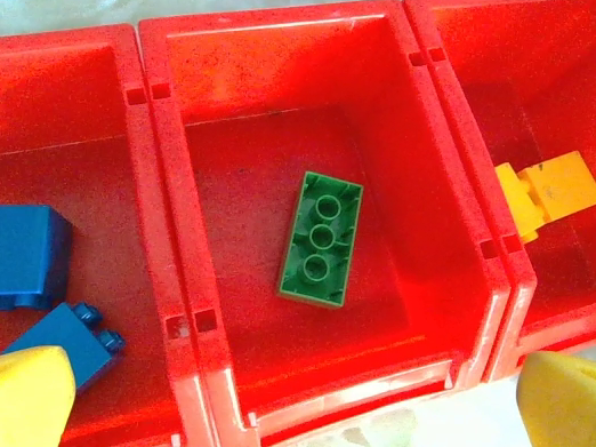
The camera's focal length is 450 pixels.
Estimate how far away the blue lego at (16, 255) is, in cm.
19.7
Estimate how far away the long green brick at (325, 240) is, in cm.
22.5
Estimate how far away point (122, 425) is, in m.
0.202
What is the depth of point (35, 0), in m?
0.266
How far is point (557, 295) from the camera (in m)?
0.258
